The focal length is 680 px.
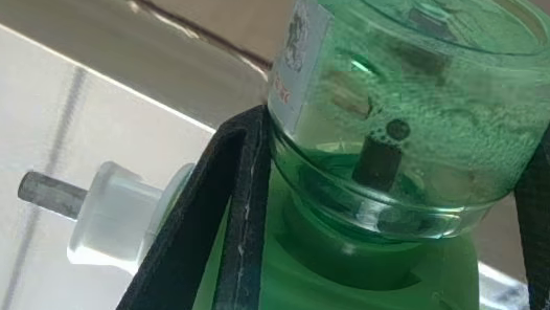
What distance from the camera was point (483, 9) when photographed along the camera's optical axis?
0.352 feet

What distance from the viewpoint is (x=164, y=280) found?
0.091 meters

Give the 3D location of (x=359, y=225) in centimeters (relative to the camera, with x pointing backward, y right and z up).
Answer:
(-10.9, 1.4, -1.1)

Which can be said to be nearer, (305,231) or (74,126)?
(305,231)

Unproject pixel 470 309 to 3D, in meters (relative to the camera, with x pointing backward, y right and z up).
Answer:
(-0.120, 0.035, -0.028)

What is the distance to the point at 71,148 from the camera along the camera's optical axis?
0.506m

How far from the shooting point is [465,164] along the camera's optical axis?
0.100m

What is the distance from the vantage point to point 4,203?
1.796 ft

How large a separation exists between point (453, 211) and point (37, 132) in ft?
1.476

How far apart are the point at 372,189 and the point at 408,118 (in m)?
0.013

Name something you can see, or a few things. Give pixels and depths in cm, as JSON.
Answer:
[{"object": "translucent green liquid bottle", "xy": [418, 94], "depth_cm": 9.4}]

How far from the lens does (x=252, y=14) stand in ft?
0.786

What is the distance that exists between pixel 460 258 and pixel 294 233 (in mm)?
32

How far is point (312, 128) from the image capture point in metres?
0.105

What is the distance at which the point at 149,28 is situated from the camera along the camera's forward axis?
8.51 inches
